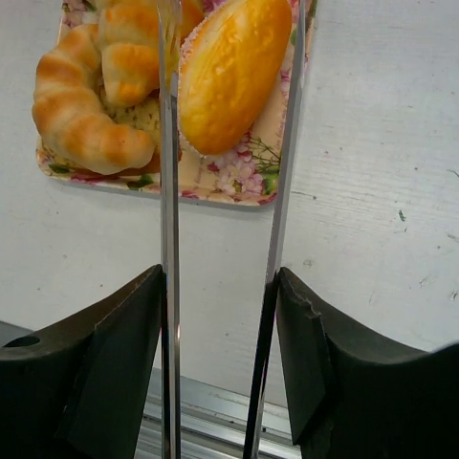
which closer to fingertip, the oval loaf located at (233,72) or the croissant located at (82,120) The oval loaf.
